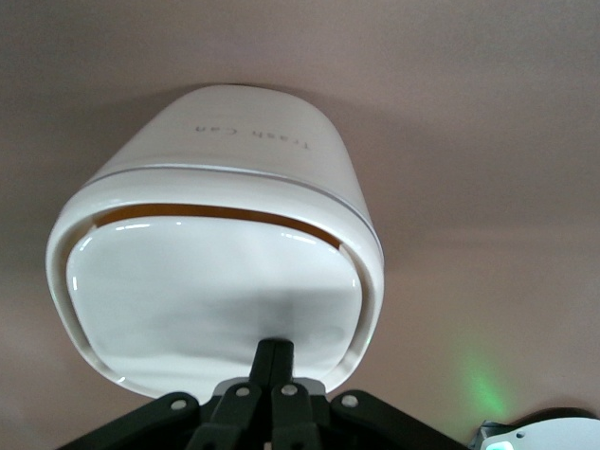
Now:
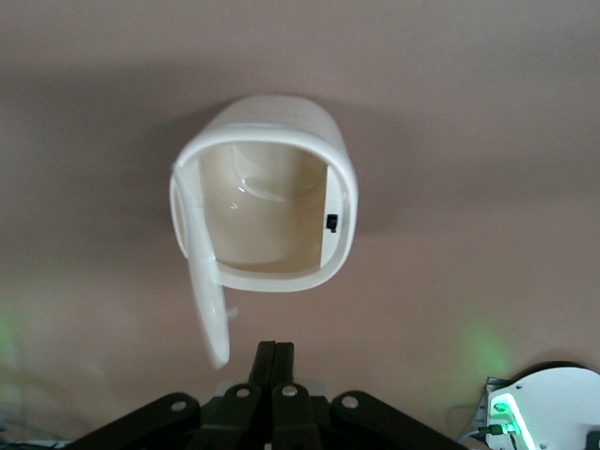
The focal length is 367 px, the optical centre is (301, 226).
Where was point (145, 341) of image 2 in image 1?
[76, 381]
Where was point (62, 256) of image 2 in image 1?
out of view
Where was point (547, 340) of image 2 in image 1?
[557, 387]
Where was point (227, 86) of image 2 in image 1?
[173, 67]
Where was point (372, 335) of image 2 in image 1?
[357, 380]
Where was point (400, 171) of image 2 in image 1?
[418, 199]
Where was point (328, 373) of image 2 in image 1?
hidden
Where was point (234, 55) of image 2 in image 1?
[185, 18]
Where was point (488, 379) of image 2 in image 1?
[484, 422]
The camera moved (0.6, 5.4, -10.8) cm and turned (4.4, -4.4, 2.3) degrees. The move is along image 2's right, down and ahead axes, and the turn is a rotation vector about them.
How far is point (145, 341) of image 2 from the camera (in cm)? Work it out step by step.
Match in image 1: (76, 381)
Lens distortion: small
Without the rotation = (76, 381) rotated by (-4.4, 4.4, -2.3) degrees = (113, 416)
Disparity in y = 416 - 341 = 75 px
Pixels from centre = 416 - 226 = 190 px
Depth = (focal length * move down - pixels from centre * move ahead) / disparity = (367 * 5.4 - 190 * (-10.8)) / 75 = (1981.8 - (-2052)) / 75 = 4033.8 / 75 = 53.8 cm
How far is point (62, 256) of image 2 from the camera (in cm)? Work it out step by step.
Match in image 1: out of view, so can't triangulate
Estimated depth: about 45.8 cm
